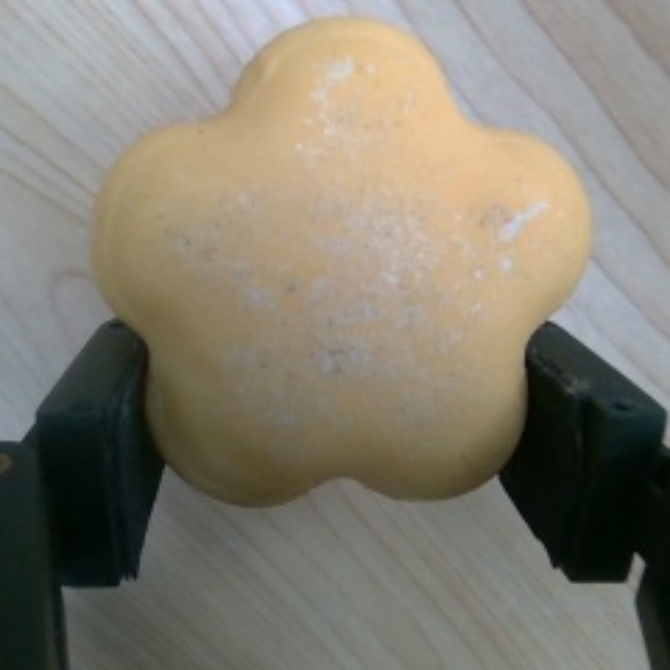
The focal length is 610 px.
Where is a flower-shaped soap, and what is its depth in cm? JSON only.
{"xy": [341, 235], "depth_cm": 6.9}
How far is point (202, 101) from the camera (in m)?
0.112
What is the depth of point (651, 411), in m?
0.068
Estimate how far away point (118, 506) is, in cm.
7.0
